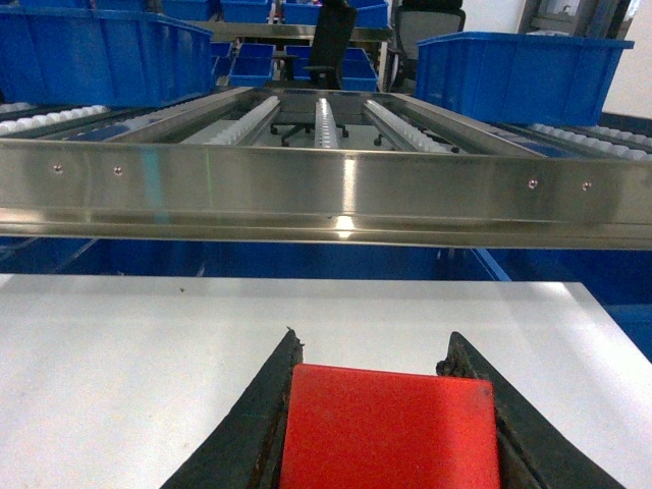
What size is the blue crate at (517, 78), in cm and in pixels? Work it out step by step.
True size ~ 48.1 cm
Opposite edges: (416, 74), (611, 82)
Apparent size = sqrt((611 - 416)**2 + (82 - 74)**2) = 195 px
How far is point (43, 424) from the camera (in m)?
0.338
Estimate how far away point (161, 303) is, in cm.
46.5
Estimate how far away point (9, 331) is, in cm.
41.9
